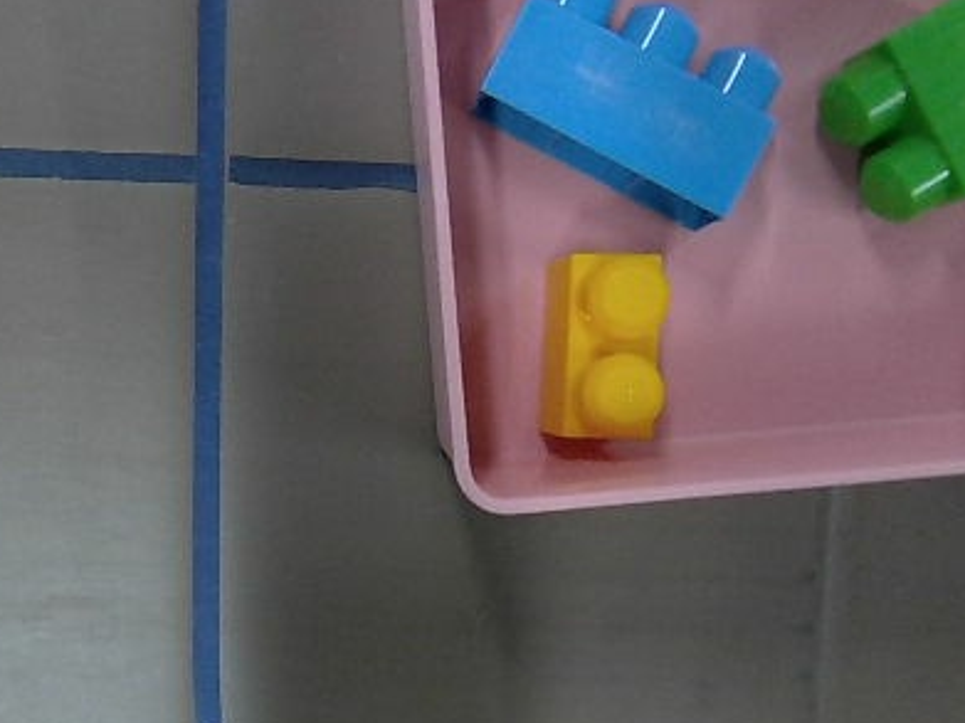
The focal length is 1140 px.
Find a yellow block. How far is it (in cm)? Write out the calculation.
Pixel: (605, 297)
Endpoints: (601, 438), (610, 255)
Apparent size = sqrt((610 - 601)**2 + (438 - 255)**2) = 183 px
Physical size ~ 5.9 cm
Depth = focal length * physical size / apparent size = 1140 * 5.9 / 183 = 36.8 cm
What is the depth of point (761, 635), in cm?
44.3
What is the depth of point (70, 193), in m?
0.418
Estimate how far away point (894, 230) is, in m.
0.426
